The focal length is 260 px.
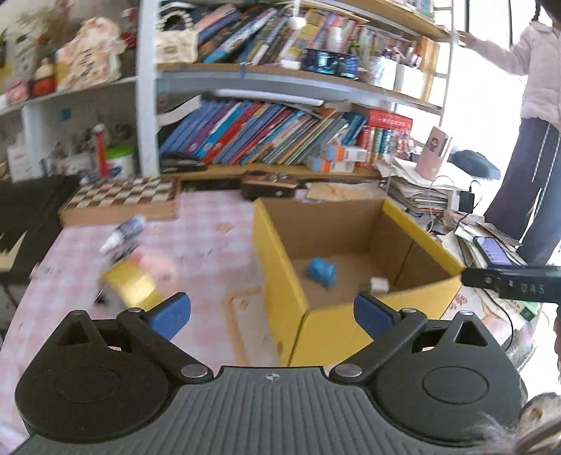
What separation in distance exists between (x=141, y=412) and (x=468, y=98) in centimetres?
169.1

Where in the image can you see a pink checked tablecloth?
[203,224]

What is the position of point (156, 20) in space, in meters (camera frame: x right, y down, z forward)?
(-0.258, -0.480, 0.403)

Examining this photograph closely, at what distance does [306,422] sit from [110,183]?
0.68 metres

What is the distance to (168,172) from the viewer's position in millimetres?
639

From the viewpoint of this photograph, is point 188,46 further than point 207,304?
Yes

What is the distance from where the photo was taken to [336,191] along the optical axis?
2.339 ft

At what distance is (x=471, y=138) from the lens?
45.05 inches

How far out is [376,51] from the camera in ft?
1.85

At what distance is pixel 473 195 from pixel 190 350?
836 mm

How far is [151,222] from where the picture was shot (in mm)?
512

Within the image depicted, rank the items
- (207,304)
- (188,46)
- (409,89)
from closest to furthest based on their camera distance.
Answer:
(207,304) < (188,46) < (409,89)

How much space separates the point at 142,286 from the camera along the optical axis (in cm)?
27.2

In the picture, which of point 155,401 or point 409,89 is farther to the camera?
point 409,89

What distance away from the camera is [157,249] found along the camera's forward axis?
0.44m

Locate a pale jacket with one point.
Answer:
[536,70]

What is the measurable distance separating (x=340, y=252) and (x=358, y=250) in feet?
0.12

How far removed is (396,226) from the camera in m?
0.40

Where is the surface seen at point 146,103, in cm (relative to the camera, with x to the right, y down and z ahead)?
(-28.9, -30.0, 50.5)
